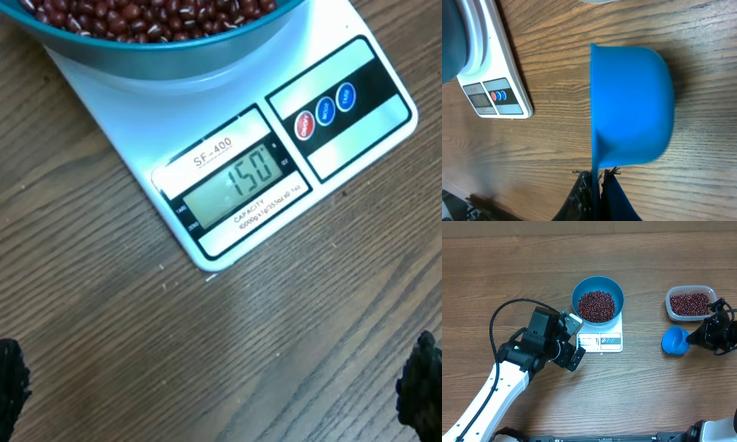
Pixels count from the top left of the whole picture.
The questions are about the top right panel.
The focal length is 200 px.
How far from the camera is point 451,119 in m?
0.51

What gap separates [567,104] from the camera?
0.798 feet

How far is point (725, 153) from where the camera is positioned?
15.4 cm

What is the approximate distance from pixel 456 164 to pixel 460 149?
11.8 cm

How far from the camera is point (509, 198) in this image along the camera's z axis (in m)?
0.47

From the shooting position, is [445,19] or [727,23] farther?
[445,19]

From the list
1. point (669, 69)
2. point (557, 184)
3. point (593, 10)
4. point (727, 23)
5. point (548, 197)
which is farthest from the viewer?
point (548, 197)

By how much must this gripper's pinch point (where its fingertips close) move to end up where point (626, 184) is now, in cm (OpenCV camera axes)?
(3.8, 5.3, 13.8)

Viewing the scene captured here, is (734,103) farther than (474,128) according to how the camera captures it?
No

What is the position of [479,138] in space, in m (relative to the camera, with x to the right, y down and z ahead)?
(-0.237, 0.062, 0.447)

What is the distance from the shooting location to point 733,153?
15.0cm

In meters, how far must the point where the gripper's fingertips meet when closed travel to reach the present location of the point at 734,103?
0.12

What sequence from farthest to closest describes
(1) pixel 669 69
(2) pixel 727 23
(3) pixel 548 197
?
(3) pixel 548 197 > (1) pixel 669 69 > (2) pixel 727 23

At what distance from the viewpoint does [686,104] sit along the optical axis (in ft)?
0.52

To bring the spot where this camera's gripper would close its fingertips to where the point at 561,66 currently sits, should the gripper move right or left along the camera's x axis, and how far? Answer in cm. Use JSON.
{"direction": "left", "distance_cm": 3.7}

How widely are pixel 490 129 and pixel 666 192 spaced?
13.22 inches

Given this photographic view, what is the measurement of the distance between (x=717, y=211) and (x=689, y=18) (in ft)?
0.56

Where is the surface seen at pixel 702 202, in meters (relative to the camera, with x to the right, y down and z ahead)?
(0.107, 0.087, 0.181)

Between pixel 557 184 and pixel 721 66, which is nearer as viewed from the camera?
pixel 721 66

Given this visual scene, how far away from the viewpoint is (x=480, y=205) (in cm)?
57.2

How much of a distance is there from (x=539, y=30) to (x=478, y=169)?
1.468 feet

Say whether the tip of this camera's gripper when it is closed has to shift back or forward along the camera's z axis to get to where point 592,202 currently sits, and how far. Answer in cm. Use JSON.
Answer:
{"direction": "back", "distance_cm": 2.9}

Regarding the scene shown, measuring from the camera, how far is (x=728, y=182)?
160 mm

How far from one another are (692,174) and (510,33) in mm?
264

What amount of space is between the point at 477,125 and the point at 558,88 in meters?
0.27

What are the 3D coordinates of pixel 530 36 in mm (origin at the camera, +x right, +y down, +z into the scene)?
(-70, -88, 240)

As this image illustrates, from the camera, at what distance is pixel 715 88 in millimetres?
142
